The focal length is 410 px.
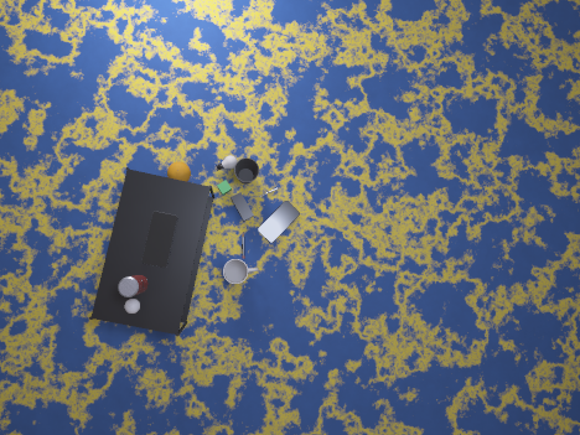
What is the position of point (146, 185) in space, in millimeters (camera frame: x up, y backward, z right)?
(95, -1211, -429)

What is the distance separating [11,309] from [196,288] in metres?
0.617

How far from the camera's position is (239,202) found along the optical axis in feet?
4.723

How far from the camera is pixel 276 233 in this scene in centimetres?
147.9

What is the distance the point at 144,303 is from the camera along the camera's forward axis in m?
1.177

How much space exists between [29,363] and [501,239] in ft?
5.686

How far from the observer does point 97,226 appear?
1.400 m

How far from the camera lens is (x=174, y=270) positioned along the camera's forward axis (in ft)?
3.931

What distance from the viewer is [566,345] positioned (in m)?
1.602

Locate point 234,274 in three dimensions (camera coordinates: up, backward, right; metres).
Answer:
(-0.202, -1.448, -0.197)

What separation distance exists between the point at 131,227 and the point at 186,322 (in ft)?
1.305

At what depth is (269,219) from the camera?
1.480m

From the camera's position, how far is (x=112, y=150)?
1432mm

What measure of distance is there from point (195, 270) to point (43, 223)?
1.782ft

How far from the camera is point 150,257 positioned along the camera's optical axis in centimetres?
118.4

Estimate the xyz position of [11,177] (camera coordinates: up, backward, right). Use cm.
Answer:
(13.6, -137.4, -96.2)
